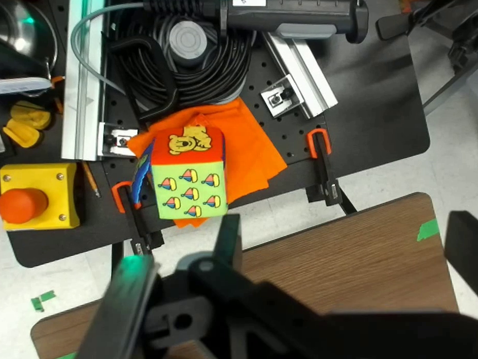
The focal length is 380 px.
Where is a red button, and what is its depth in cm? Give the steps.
Pixel: (22, 206)
Opposite edges: (22, 189), (22, 223)
Apparent size = 223 - 189 = 34 px
Physical size ~ 4.0 cm
Distance from the camera = focal length * physical size / apparent size = 380 * 4.0 / 34 = 44.7 cm
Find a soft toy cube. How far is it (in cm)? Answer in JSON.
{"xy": [189, 175], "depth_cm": 41.7}
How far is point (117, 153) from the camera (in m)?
0.491
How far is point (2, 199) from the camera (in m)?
0.429
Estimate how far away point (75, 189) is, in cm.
49.2
